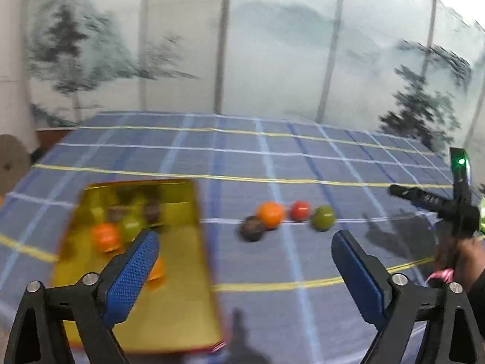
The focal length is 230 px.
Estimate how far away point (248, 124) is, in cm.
66.8
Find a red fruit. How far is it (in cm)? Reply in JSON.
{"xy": [299, 211], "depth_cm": 33.8}
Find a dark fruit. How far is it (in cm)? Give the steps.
Pixel: (252, 229)
Opposite edges: (242, 239), (261, 220)
Apparent size = sqrt((261 - 242)^2 + (239 - 220)^2) = 27 px
Real size: about 3.7 cm
Distance from the camera = focal length * real size / apparent size = 230 * 3.7 / 27 = 31.5 cm
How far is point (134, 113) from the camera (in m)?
0.672
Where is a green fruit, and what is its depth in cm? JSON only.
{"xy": [322, 218], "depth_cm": 32.2}
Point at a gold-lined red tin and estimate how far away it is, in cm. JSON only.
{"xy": [185, 290], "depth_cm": 22.8}
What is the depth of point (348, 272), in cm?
8.6
